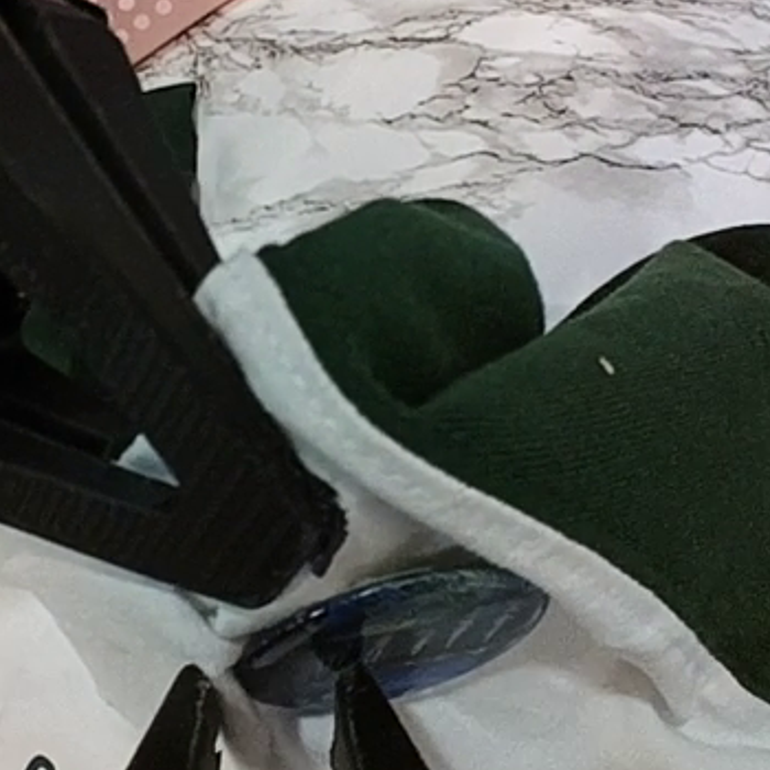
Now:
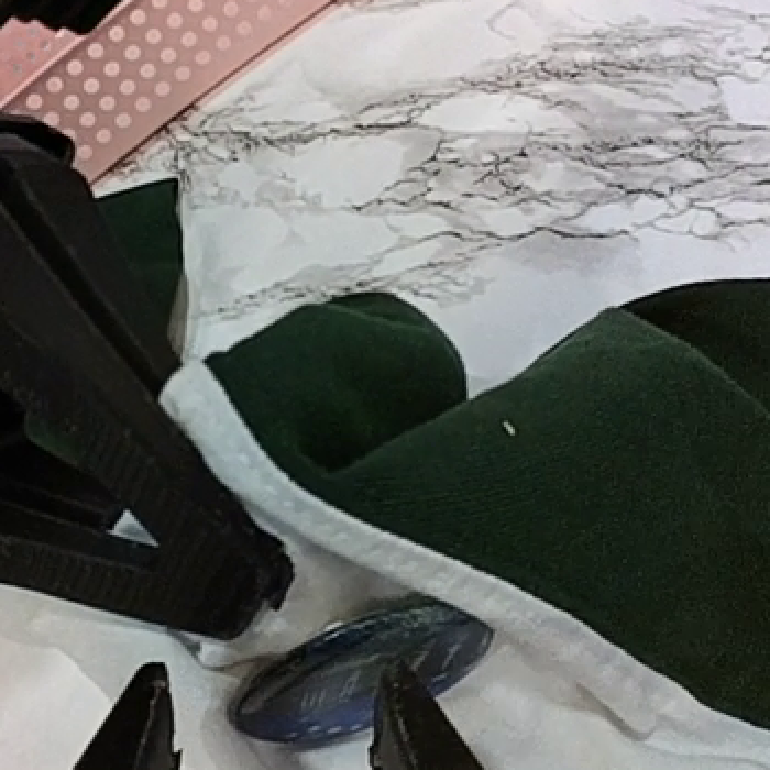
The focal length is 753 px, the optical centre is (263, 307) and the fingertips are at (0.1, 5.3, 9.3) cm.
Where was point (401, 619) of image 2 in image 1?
[447, 581]
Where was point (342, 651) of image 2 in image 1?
[372, 613]
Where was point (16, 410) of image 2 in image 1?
[14, 308]
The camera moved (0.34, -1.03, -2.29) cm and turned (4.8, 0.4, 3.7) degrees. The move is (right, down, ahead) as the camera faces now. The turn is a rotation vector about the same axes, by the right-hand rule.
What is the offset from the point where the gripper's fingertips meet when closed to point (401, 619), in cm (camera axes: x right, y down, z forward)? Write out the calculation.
In image 1: (447, 581)
Lens distortion: large, but it has little effect on this depth
Corrected for the turn = (447, 581) rotated by (-4.8, -0.4, -3.7) degrees = (468, 641)
Parallax in x = 468 - 401 = 67 px
Pixels from centre = 468 - 263 = 205 px
Depth = (focal length * move right - pixels from centre * move ahead) / parallax = (753 * 0.34 - 205 * (-2.29)) / 67 = (256.02 - (-469.45)) / 67 = 725.47 / 67 = 10.8 cm
Right of the camera: about 2.1 cm
Down from the camera: about 4.8 cm
Offset = (right, down, depth) - fingertips = (2.1, 4.8, 10.8) - (0.1, 5.3, 9.3) = (2.0, -0.5, 1.5) cm
Would closing now pinch that exact spot? no
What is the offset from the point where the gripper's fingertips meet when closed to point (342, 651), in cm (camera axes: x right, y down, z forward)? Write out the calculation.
In image 1: (372, 613)
Lens distortion: large, but it has little effect on this depth
Corrected for the turn = (372, 613) rotated by (-4.8, -0.4, -3.7) degrees = (393, 681)
Parallax in x = 393 - 342 = 51 px
Pixels from centre = 393 - 263 = 130 px
Depth = (focal length * move right - pixels from centre * move ahead) / parallax = (753 * 0.34 - 130 * (-2.29)) / 51 = (256.02 - (-297.7)) / 51 = 553.72 / 51 = 10.9 cm
Right of the camera: about 1.2 cm
Down from the camera: about 5.4 cm
Offset = (right, down, depth) - fingertips = (1.2, 5.4, 10.9) - (0.1, 5.3, 9.3) = (1.1, 0.1, 1.6) cm
Would closing now pinch that exact spot? maybe
